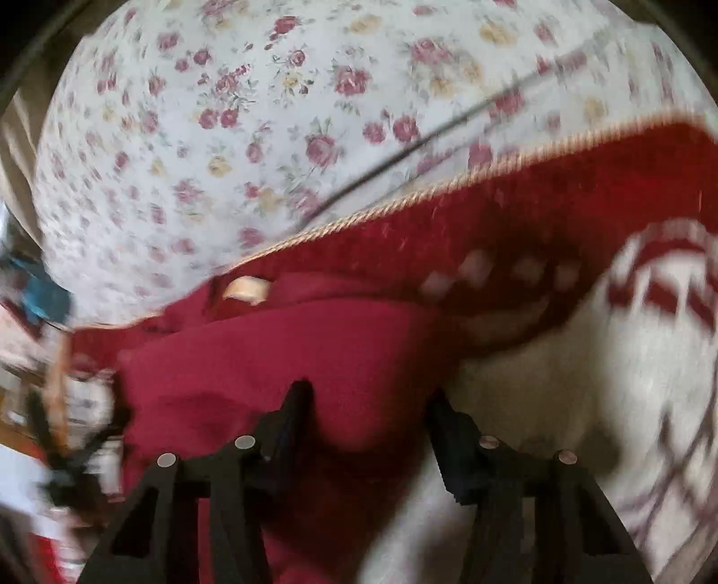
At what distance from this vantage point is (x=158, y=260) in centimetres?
28.6

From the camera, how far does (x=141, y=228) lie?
260mm

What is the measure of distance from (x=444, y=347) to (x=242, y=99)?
0.250 metres

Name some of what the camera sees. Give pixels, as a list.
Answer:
- garment (278,360)

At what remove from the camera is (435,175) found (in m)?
0.184

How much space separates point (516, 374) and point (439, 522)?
0.076m

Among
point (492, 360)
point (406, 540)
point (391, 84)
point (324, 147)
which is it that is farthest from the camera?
point (324, 147)

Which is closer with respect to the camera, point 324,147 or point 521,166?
point 521,166

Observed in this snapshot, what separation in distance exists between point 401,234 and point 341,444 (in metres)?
0.150

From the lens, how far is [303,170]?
0.195 m

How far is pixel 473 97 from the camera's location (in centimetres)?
13.4

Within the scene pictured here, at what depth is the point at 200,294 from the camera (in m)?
0.268

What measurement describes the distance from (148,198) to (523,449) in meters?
0.404

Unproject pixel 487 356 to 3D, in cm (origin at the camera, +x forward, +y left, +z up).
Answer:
(12.4, -6.2, -1.9)

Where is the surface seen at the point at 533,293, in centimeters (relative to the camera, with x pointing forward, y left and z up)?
(12.7, -9.2, 1.4)

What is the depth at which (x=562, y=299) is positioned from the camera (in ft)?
0.382

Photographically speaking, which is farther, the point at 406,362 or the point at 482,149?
the point at 482,149

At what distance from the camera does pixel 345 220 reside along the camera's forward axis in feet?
0.730
